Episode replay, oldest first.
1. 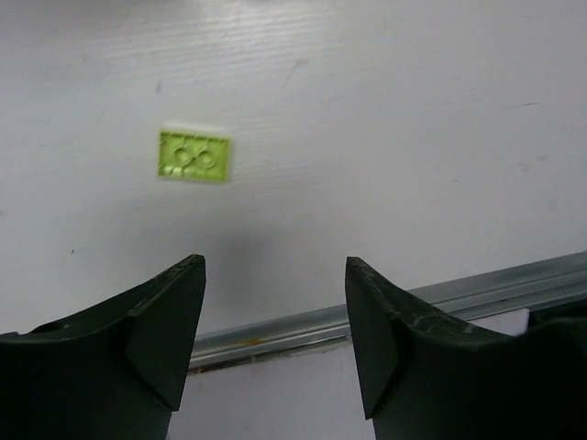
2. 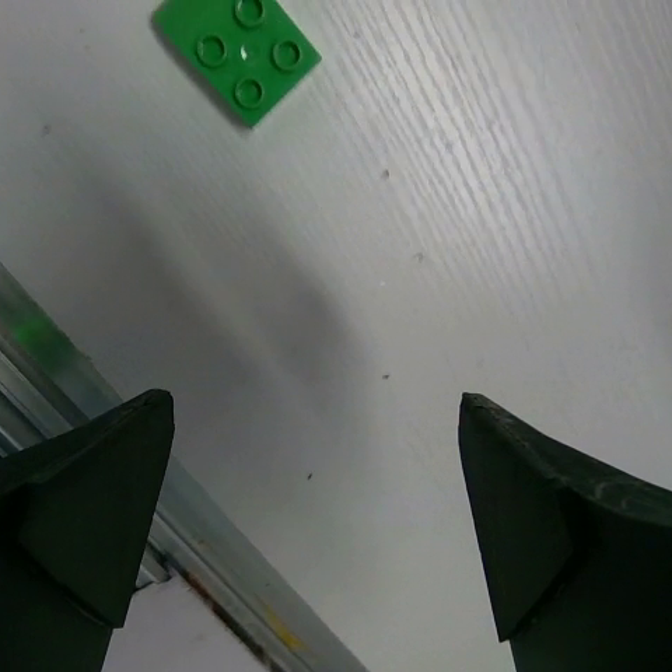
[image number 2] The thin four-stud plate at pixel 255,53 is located 10.9 centimeters from the end effector's fingertips.
